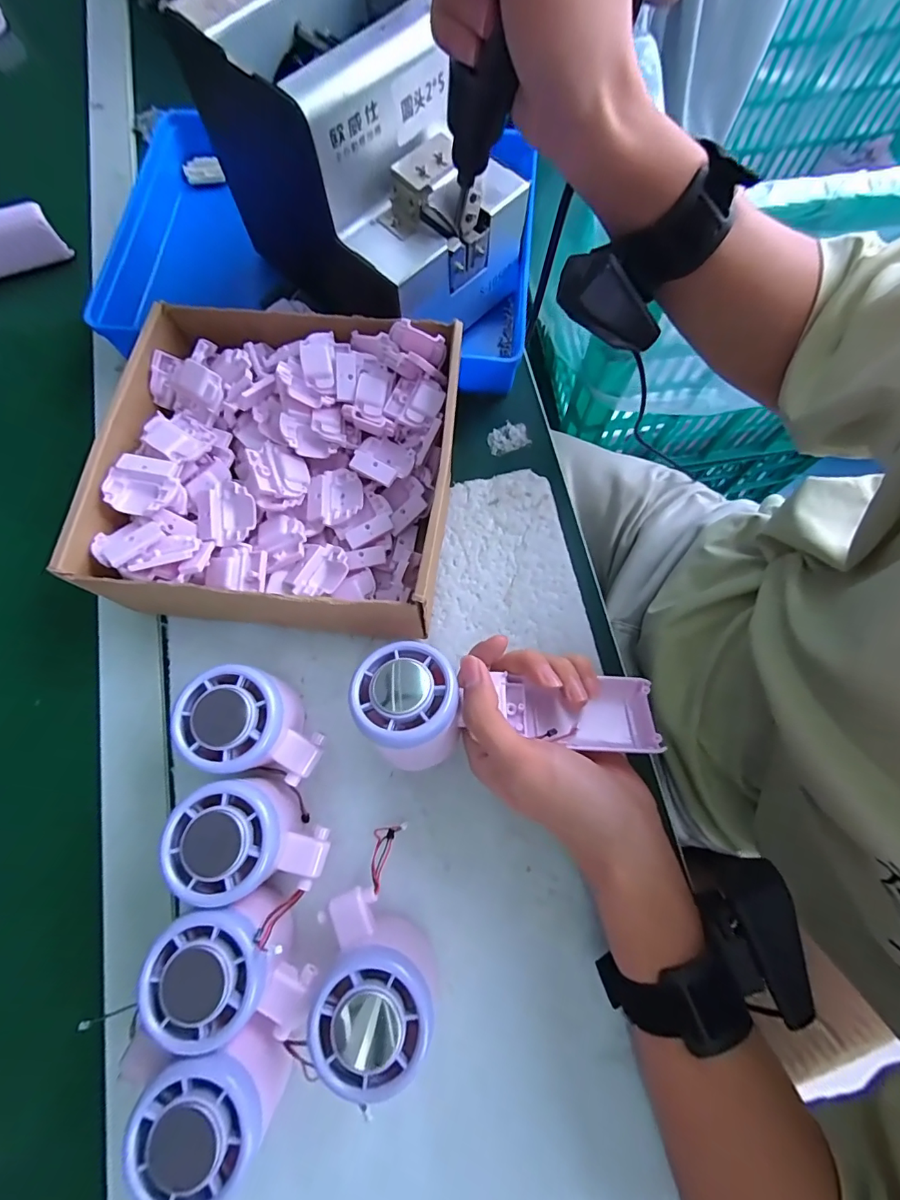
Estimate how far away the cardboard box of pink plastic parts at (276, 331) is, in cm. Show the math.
Edge pixels: (70, 505), (449, 505)
Actual size ≈ 24.7 cm
Apparent size = 449 − 70 = 379 px
Focal length ≈ 480 px
Distance from the camera = focal length × actual size ÷ apparent size = 480 × 24.7 ÷ 379 = 31.3 cm
